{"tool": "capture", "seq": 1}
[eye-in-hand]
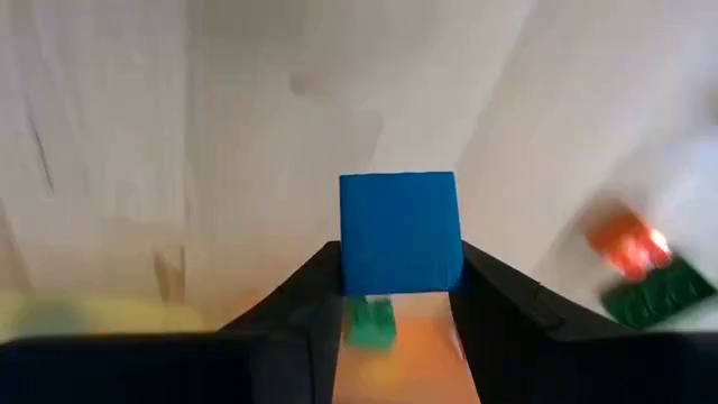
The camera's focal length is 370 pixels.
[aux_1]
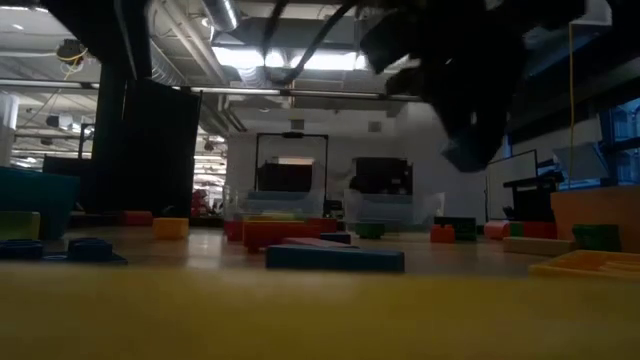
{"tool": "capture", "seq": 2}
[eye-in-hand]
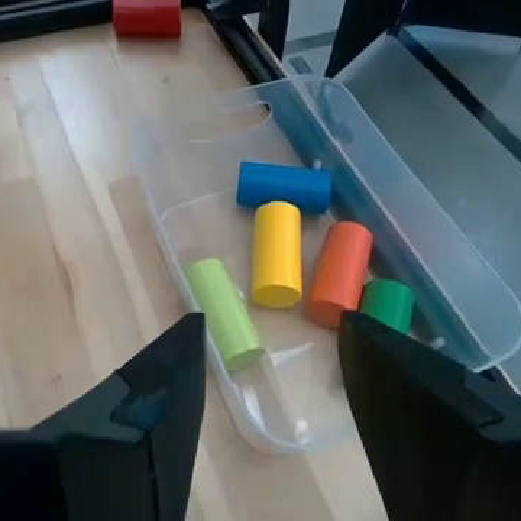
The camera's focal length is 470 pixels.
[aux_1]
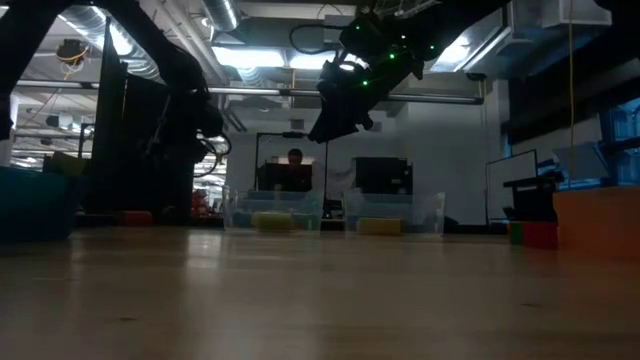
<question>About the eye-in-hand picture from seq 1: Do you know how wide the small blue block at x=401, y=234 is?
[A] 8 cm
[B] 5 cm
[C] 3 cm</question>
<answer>C</answer>
